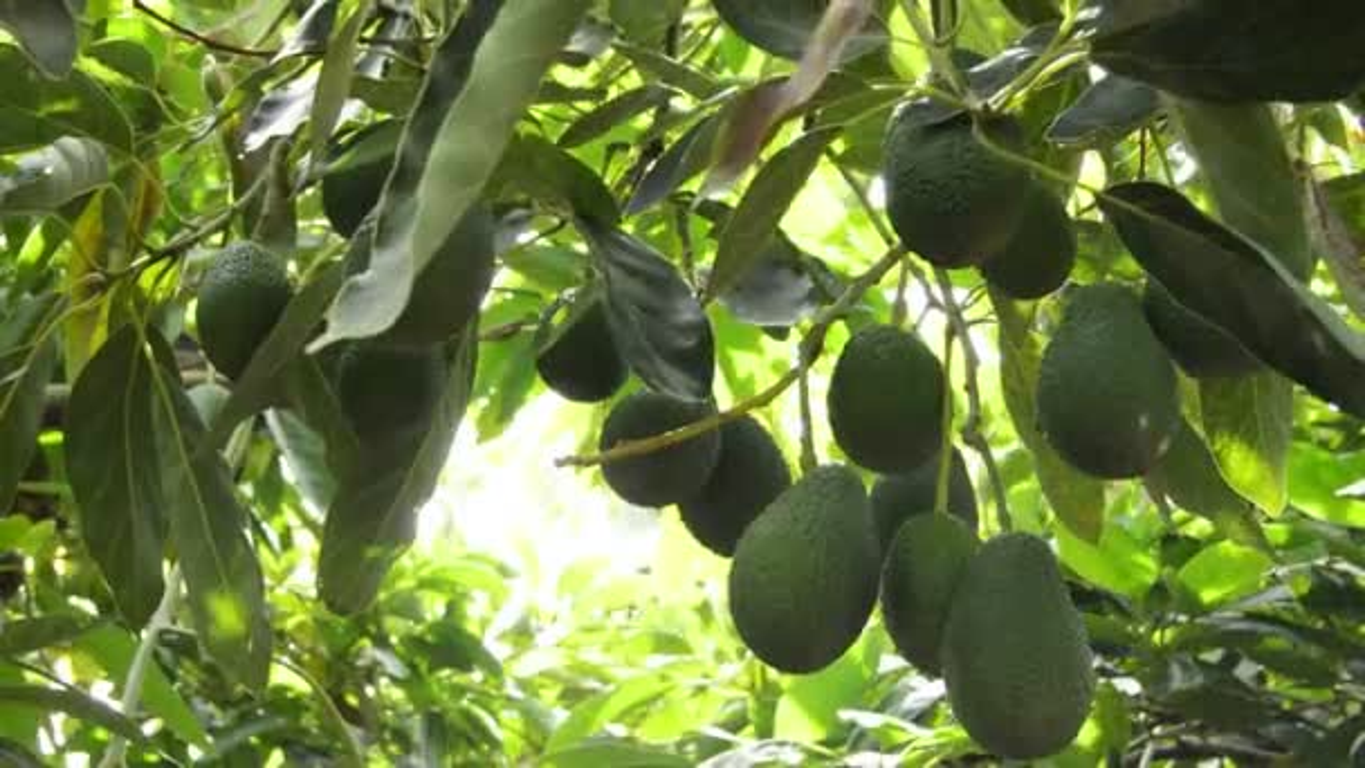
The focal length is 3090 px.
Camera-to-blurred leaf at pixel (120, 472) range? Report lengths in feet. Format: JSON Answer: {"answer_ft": 5}
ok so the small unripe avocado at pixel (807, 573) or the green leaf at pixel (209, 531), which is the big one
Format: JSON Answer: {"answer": "green leaf"}
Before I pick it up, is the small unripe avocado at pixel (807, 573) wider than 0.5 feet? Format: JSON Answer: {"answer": false}
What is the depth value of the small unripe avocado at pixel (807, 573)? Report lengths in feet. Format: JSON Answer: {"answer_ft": 5}
